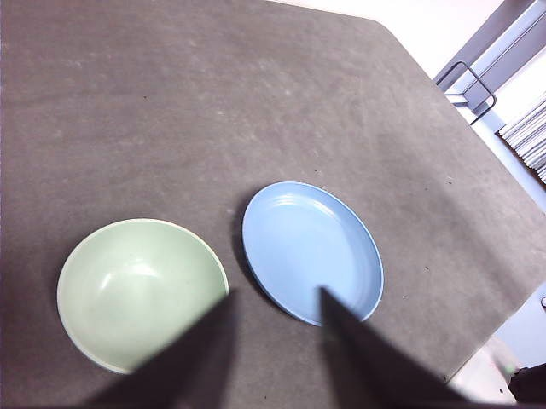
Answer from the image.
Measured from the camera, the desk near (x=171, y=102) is 21.3 inches away.
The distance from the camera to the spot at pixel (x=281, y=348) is 16.0 inches.
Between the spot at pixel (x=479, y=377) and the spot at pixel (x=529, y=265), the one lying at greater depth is the spot at pixel (x=529, y=265).
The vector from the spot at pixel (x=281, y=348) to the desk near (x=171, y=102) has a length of 14.0 inches.
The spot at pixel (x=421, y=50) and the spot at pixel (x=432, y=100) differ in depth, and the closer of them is the spot at pixel (x=432, y=100).
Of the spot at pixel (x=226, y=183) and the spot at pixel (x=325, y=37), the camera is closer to the spot at pixel (x=226, y=183).
